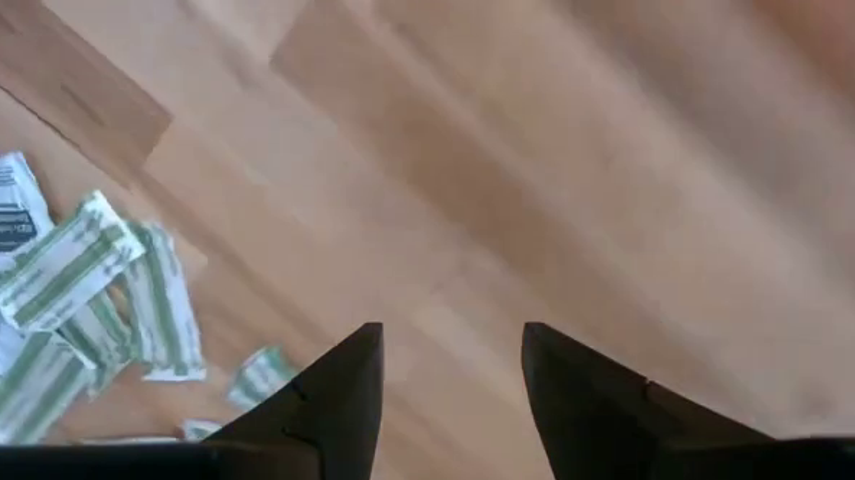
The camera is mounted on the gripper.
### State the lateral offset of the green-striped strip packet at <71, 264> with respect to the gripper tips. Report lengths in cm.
left by 17.5 centimeters

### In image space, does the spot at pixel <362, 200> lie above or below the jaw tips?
above

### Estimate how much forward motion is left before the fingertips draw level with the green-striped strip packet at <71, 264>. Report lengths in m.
0.110 meters

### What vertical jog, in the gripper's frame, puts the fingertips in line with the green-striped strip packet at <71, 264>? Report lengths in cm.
down by 2.4 centimeters

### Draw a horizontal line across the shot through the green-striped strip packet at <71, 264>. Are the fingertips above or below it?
below

